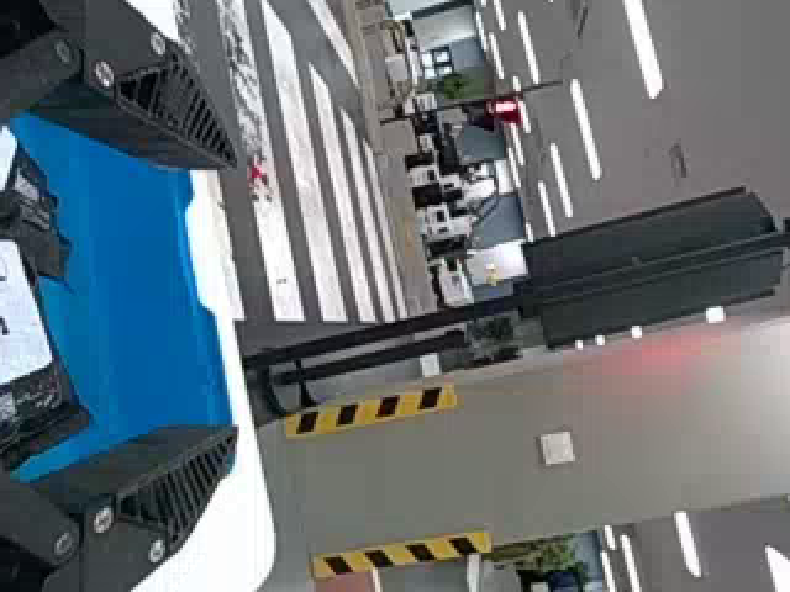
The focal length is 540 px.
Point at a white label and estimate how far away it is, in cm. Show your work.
Location: (13, 353)
Endpoints: (13, 242), (13, 378)
Apparent size = 378 - 242 = 136 px
True size ~ 6.6 cm
Depth = focal length * true size / apparent size = 540 * 6.6 / 136 = 26.2 cm
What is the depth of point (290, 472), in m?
2.365
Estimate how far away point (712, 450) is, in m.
2.171
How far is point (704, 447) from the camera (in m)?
2.175
